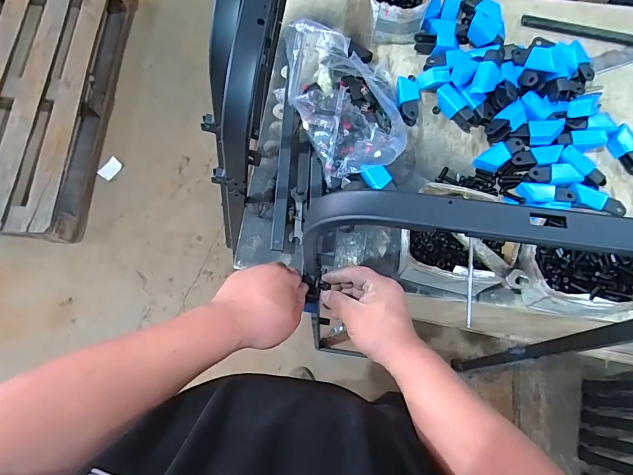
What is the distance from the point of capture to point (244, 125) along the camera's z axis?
41.9 centimetres

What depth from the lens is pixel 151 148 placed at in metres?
1.594

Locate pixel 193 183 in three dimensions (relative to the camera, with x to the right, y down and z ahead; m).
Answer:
(-0.490, -0.217, 1.540)

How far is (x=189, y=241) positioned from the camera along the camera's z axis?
4.823ft

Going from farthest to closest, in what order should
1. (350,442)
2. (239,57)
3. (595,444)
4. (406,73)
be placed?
(595,444) > (406,73) > (239,57) > (350,442)

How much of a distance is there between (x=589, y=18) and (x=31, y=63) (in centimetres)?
189.0

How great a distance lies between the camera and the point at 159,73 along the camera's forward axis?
1.682m

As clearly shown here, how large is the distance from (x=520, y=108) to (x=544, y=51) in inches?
4.14

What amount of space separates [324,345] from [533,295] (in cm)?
77.6

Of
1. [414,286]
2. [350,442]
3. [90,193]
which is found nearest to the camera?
[350,442]

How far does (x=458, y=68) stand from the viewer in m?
0.680

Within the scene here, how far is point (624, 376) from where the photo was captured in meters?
1.348

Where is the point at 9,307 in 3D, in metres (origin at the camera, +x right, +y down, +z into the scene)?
(-1.107, 0.253, 1.388)

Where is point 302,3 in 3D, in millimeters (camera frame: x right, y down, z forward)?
(-29, -473, 778)

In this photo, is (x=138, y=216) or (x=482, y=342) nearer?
(x=482, y=342)

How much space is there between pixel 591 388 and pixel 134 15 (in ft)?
7.847

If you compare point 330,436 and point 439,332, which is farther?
point 439,332

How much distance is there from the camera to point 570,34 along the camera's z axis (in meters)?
0.759

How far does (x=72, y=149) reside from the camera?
1.499 meters

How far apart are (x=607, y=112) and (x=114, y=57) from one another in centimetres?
180.3

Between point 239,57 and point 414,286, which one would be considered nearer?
point 239,57

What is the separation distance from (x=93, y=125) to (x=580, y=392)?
6.796 feet

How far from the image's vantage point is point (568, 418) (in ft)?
4.215
